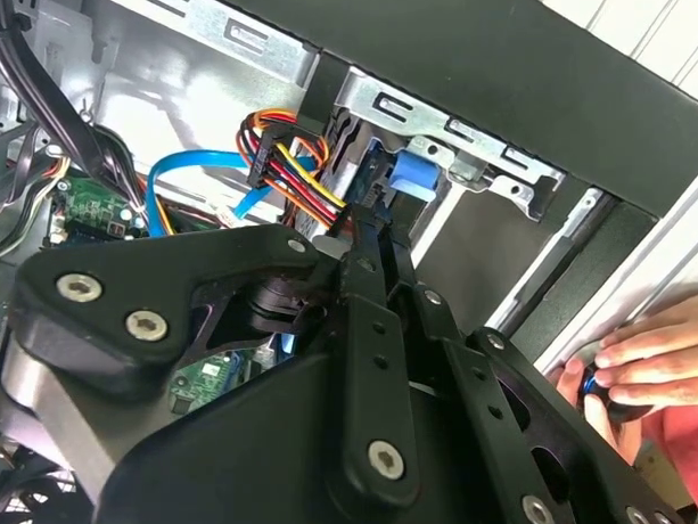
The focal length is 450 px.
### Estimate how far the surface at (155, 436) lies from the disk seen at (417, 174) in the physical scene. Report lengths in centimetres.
12.5 cm

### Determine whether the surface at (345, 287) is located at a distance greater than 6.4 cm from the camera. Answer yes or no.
Yes

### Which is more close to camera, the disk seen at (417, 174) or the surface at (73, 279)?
The surface at (73, 279)

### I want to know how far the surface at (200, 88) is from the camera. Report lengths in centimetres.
28.8 cm

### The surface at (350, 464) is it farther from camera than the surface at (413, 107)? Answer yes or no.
No

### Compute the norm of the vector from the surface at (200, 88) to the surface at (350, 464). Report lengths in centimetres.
28.3 cm

